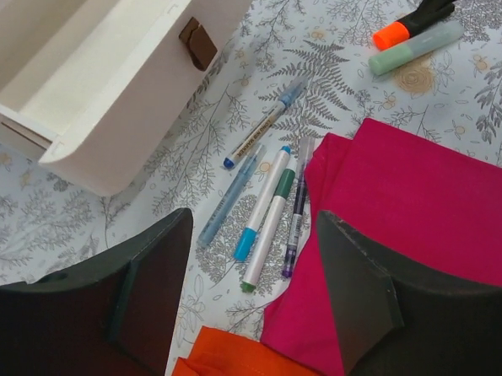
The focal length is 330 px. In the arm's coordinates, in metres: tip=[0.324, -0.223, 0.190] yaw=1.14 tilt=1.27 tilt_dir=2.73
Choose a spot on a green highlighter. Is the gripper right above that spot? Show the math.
Green highlighter: pixel (447, 32)
Where the gripper would land: (268, 266)
Gap right in the picture ≈ 0.206 m
Gap up in the picture ≈ 0.251 m
Picture right, in the arm's axes = (cos(yaw), sin(yaw)) = (cos(1.14), sin(1.14)) = (0.418, 0.909)
Picture up, in the arm's axes = (-sin(yaw), cos(yaw)) = (-0.909, 0.418)
Move = gap right * picture right + gap up * picture up = 0.206 * (0.418, 0.909) + 0.251 * (-0.909, 0.418) = (-0.142, 0.292) m
Goal = tip + move = (0.324, -0.223) + (-0.142, 0.292) = (0.182, 0.069) m
Distance to move = sqrt((-0.142)^2 + 0.292^2) = 0.325 m
Lined up (within 0.02 m)? 0.325 >= 0.02, so no
